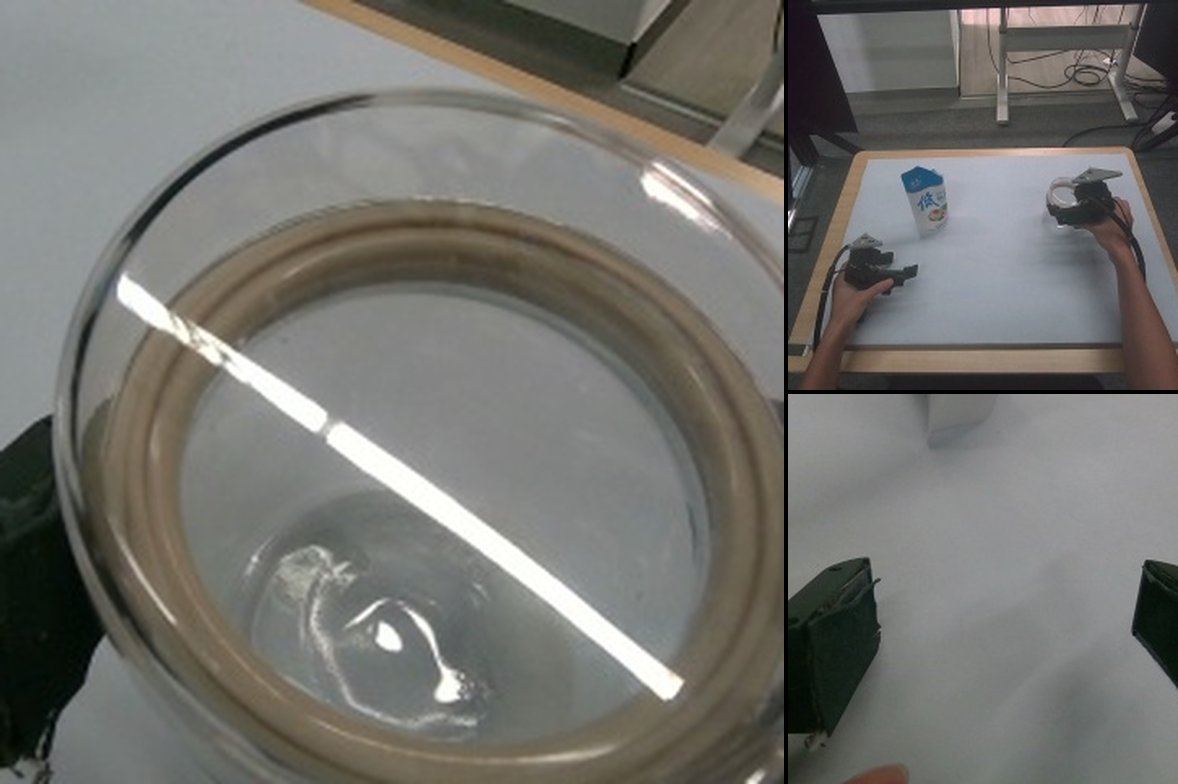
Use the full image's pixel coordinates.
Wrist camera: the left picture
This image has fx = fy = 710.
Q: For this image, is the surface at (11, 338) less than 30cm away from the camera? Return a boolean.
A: True
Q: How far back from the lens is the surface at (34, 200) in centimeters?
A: 24.3cm.
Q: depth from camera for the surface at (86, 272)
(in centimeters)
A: 22.5cm.
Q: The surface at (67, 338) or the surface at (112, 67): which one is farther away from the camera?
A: The surface at (112, 67).
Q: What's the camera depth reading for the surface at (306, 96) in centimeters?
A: 29.6cm.
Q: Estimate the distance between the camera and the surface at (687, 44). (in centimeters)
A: 167.6cm.
